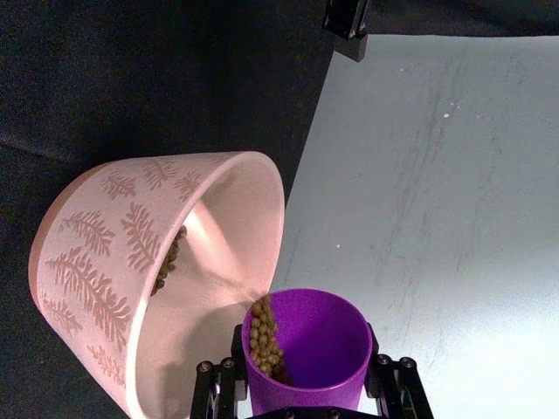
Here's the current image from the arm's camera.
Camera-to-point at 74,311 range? It's 129 mm away.
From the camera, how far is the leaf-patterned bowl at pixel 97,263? I'd estimate 125 mm.
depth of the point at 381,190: The point at 381,190 sits about 722 mm away.
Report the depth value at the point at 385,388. Maybe 128 mm.
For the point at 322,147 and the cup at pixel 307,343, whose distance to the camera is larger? The point at 322,147 is further away.
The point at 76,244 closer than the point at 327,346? yes
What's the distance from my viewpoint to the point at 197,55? That's 223 mm.
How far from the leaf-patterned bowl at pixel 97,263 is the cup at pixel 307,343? About 103 mm.
